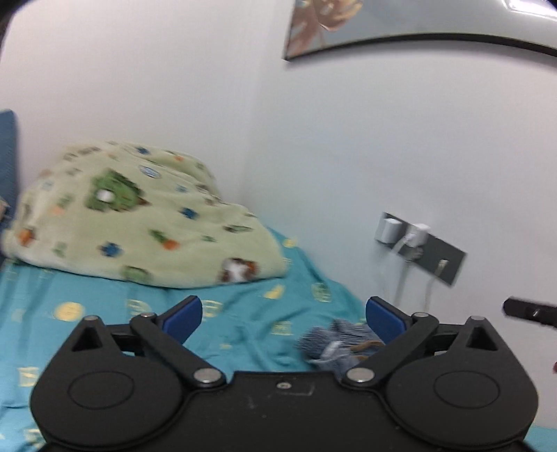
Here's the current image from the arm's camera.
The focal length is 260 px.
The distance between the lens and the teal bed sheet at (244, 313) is 21.4 in.
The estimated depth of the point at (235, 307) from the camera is 22.1 in.
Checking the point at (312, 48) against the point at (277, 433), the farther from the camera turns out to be the point at (312, 48).
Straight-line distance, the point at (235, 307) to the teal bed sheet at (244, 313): 1.2 in.
